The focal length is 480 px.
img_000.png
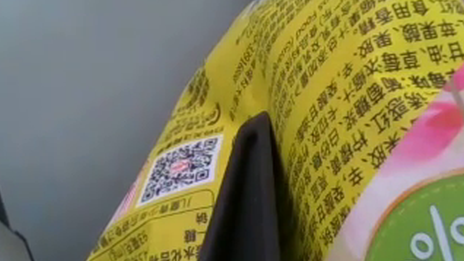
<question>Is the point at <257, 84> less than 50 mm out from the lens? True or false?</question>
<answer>false</answer>
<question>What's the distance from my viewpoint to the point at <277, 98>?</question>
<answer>Close to 103 mm.</answer>
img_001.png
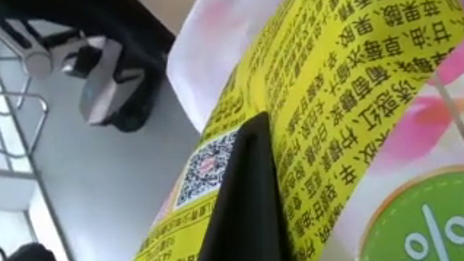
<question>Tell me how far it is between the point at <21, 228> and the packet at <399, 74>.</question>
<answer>It comes to 2662 mm.</answer>
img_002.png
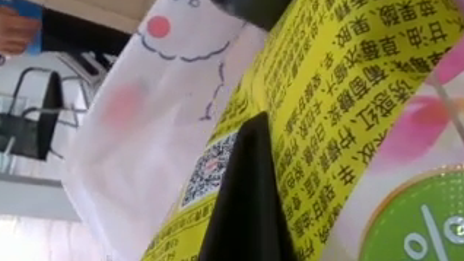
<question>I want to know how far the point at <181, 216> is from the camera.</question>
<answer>I'd estimate 131 mm.</answer>
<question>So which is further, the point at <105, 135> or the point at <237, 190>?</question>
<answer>It's the point at <105, 135>.</answer>
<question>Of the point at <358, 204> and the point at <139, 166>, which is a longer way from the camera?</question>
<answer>The point at <139, 166> is further away.</answer>
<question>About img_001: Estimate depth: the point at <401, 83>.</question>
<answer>It's about 82 mm away.</answer>
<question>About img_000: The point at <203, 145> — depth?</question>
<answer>The depth is 123 mm.</answer>
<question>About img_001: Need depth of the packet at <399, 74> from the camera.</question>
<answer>The camera is 83 mm from the packet at <399, 74>.</answer>
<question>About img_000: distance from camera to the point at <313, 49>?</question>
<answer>Close to 97 mm.</answer>
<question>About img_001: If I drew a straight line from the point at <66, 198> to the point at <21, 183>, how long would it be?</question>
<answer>Around 429 mm.</answer>
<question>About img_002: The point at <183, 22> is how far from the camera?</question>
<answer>250 mm, roughly.</answer>
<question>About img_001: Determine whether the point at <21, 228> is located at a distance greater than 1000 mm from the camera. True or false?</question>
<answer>true</answer>
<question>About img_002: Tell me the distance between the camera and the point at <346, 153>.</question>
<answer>The camera is 84 mm from the point at <346, 153>.</answer>
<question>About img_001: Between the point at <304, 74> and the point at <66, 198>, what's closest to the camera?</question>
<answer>The point at <304, 74> is nearer.</answer>
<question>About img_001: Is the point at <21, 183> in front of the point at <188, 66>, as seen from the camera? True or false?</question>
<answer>false</answer>
